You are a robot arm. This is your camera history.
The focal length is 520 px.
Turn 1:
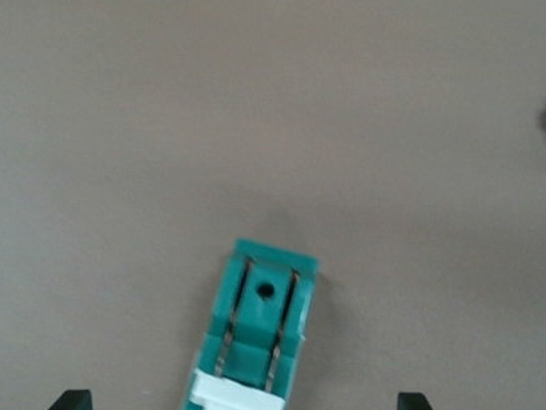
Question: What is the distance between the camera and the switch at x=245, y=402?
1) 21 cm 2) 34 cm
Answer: 1)

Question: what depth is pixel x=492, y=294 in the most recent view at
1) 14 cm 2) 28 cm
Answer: 2)

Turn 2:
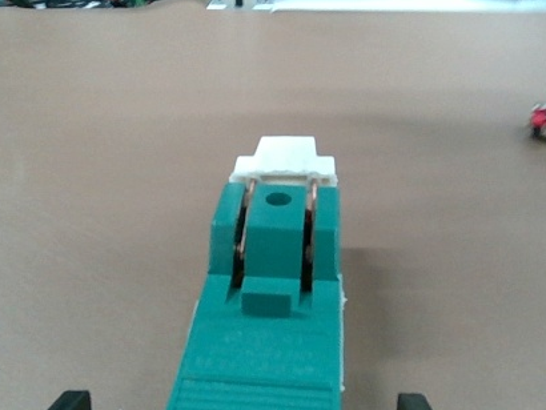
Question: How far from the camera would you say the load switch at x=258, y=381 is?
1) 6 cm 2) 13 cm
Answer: 2)

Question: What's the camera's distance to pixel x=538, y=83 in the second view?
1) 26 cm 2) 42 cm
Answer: 2)

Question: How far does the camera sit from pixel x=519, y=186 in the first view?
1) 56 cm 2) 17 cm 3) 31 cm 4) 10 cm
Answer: 3)

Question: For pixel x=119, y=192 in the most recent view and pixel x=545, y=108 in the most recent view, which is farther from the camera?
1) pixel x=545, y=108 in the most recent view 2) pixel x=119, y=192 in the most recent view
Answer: 1)

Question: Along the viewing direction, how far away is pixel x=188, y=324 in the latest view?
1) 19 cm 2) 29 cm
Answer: 1)

